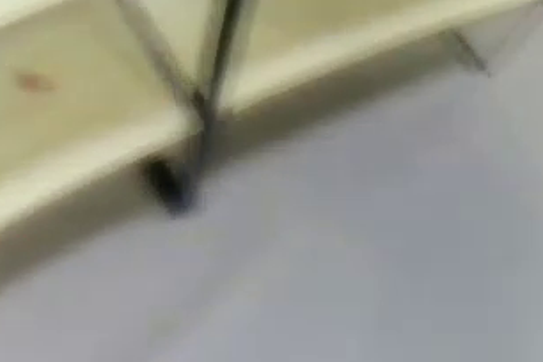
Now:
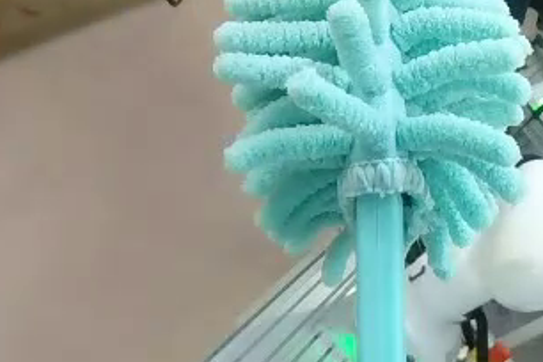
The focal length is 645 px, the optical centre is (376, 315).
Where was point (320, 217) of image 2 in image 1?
moved
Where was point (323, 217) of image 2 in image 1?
moved
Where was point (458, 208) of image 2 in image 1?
moved
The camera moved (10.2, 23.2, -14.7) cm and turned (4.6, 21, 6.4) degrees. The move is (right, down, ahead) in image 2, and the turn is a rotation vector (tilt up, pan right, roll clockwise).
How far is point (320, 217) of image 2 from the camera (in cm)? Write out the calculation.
In image 1: it moved, so can't triangulate
Estimated depth: about 13.9 cm
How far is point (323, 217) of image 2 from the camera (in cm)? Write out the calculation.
In image 1: it moved, so can't triangulate
Estimated depth: about 13.9 cm
